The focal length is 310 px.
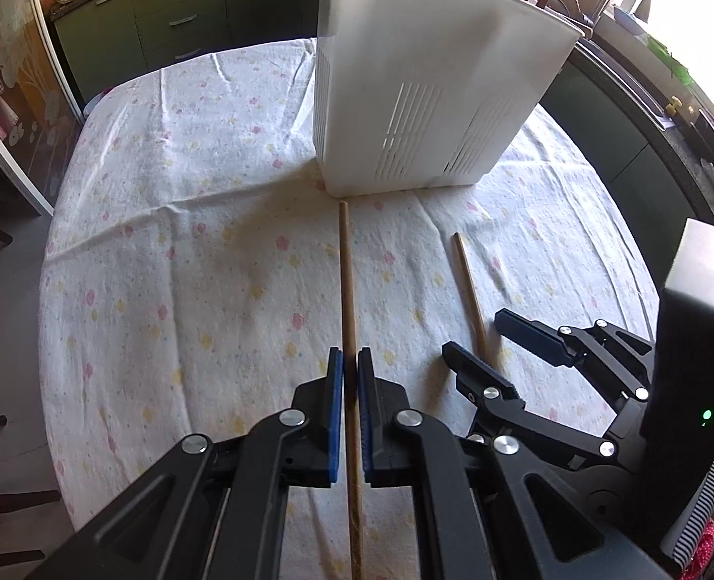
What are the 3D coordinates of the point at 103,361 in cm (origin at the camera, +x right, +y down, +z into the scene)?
(-15.5, 4.6, 13.9)

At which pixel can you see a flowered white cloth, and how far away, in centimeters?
[189, 233], 17.9 centimeters

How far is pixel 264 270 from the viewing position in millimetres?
178

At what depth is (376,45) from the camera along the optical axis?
0.099 m

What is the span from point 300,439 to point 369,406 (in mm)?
22

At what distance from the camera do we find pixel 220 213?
0.187 m

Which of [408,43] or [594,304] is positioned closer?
[408,43]

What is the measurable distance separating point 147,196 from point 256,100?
13.6 centimetres

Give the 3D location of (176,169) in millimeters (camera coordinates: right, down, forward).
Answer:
(-138, -92, 196)

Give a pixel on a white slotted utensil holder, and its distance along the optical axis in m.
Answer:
(431, 83), 0.125 m

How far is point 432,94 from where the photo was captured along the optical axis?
0.433ft

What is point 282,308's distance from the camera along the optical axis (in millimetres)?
171

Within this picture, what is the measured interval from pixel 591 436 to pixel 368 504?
0.115 m

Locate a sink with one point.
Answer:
(625,84)

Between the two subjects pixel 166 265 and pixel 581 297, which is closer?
pixel 166 265

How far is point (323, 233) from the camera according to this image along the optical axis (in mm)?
193

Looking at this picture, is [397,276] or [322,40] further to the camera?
[397,276]

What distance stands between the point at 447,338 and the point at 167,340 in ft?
0.541

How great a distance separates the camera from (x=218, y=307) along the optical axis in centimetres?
16.5

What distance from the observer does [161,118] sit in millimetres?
216
